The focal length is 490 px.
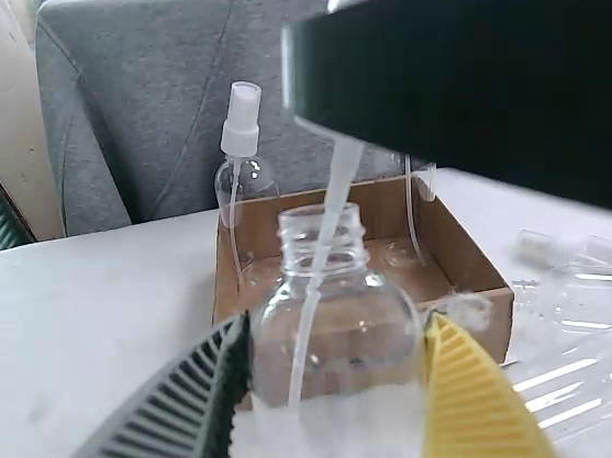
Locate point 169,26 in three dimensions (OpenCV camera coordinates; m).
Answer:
(-0.118, -0.176, 0.433)

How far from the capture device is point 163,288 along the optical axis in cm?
41.6

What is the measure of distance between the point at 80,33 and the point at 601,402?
0.467 metres

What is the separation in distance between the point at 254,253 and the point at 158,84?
7.33 inches

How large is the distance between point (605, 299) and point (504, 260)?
76 millimetres

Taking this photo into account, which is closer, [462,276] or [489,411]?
[489,411]

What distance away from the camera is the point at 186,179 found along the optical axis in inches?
19.66

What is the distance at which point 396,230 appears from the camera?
1.285 feet

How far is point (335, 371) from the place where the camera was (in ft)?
0.345

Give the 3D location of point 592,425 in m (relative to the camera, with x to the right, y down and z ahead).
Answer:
(0.145, 0.099, 0.252)

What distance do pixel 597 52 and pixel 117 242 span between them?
0.500 m

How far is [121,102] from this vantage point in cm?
46.0

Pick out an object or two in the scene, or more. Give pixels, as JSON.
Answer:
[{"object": "clear bottle", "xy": [332, 333]}]

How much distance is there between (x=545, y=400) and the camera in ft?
0.878

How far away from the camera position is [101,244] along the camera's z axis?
0.497m

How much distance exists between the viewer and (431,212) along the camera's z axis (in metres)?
0.372

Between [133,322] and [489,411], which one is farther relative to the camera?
[133,322]
